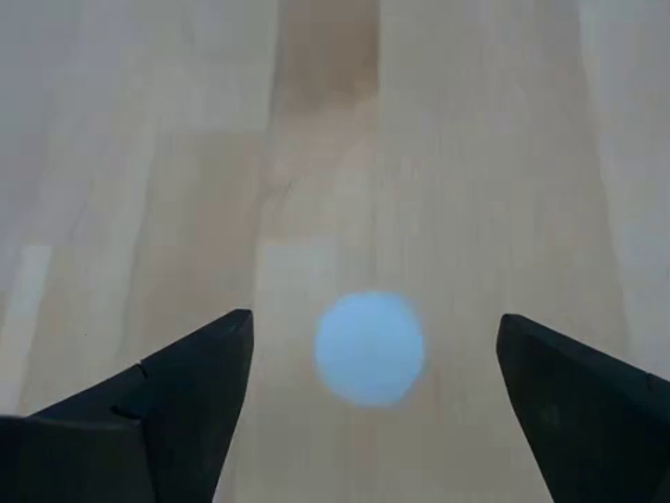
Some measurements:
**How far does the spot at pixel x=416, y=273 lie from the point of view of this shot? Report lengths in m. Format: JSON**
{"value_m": 0.17}

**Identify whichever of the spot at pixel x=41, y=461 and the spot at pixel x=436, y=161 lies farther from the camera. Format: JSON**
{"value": "spot at pixel x=436, y=161"}

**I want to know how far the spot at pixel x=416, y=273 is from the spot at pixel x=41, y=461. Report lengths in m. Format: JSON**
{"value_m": 0.15}

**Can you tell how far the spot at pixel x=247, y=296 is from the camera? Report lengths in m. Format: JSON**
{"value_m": 0.17}

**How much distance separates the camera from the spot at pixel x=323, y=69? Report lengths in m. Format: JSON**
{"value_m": 0.21}

